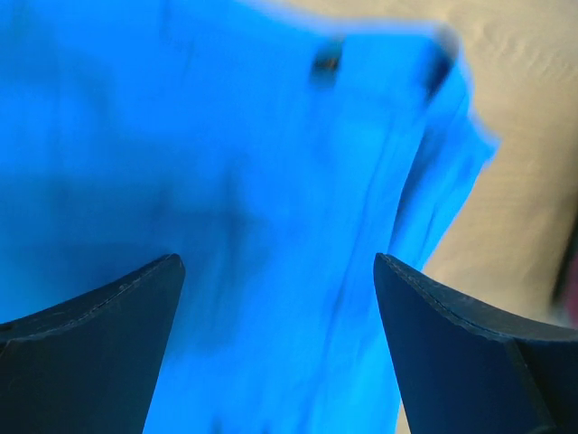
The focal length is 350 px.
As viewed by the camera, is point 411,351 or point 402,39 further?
point 402,39

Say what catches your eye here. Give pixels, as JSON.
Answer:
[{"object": "blue cloth", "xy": [271, 181]}]

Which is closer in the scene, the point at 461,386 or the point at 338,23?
the point at 461,386

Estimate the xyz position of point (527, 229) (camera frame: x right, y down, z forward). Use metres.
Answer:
(0.219, 0.007, 0.324)

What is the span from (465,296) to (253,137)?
11.3 centimetres

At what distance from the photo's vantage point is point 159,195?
0.501 ft

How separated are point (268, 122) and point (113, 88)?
67mm

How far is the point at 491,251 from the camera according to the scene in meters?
0.303

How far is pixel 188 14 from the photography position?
14.0 cm

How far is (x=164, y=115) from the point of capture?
0.478 feet

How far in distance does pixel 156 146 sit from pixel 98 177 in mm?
26

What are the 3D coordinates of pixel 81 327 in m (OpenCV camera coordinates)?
(-0.048, 0.024, 0.079)

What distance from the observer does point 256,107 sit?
16.4 centimetres

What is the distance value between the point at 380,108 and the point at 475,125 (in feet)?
0.296

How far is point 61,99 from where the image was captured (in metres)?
0.127

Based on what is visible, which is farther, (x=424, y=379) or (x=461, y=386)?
(x=424, y=379)

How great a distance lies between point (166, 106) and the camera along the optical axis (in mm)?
145

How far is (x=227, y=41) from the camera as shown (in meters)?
0.150
